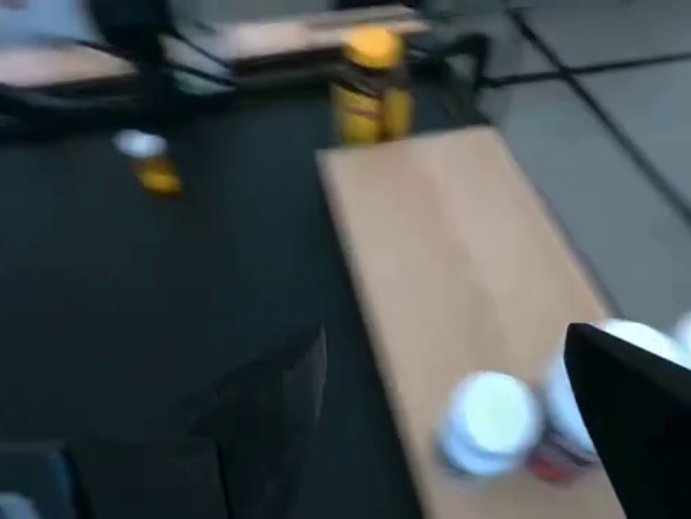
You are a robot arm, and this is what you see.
Question: Considering only the white bottle at pixel [491, 426] and the small bottle at pixel [373, 101], is the small bottle at pixel [373, 101] in the background or the foreground?
A) the background
B) the foreground
Answer: A

Question: Would pushing the white bottle at pixel [491, 426] away from the small bottle at pixel [373, 101] send it rightward in this image?
A) yes
B) no
Answer: A

Question: If a marble started at the white bottle at pixel [491, 426] and rolled straight toward the left edge of the photo, would it cross the photo's centre line?
A) no
B) yes
Answer: B

Question: By the rule that equal-sized things look smaller with distance, which of two equal-sized objects at these positions would seem smallest, the white bottle at pixel [491, 426] or the small bottle at pixel [373, 101]?
A) the white bottle
B) the small bottle
Answer: B

